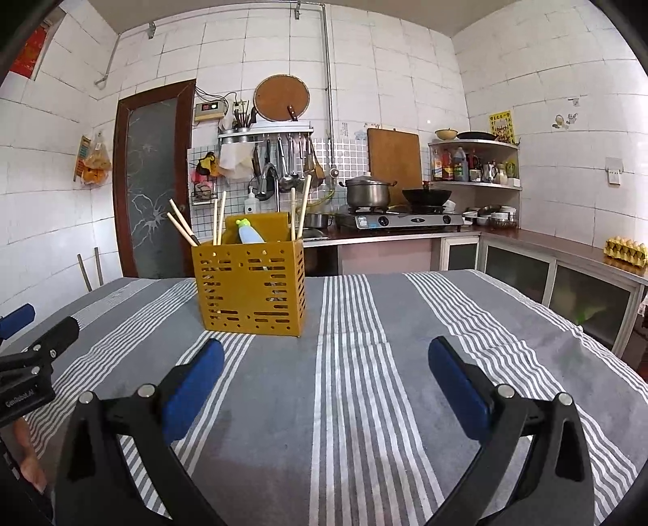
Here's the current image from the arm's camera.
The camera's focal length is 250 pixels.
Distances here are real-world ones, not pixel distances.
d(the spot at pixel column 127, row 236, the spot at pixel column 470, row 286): 1.92 m
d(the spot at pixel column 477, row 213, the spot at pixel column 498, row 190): 0.29 m
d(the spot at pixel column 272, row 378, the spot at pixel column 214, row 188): 1.45 m
